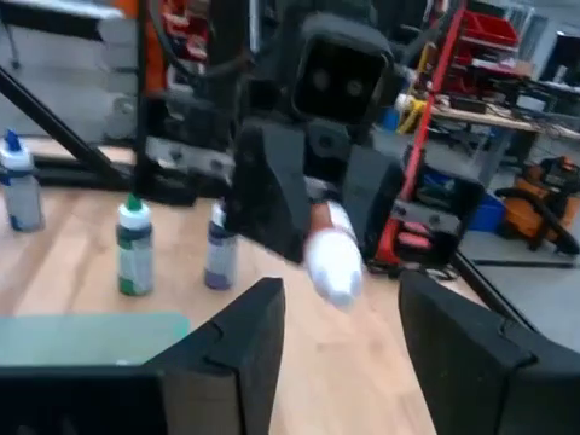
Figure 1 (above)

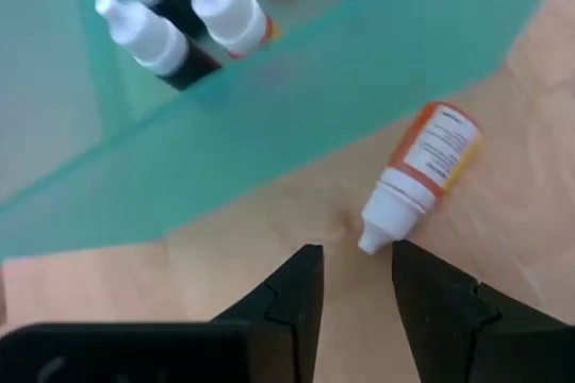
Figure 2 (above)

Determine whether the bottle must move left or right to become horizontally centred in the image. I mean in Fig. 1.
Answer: Right.
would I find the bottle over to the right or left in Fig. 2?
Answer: Right.
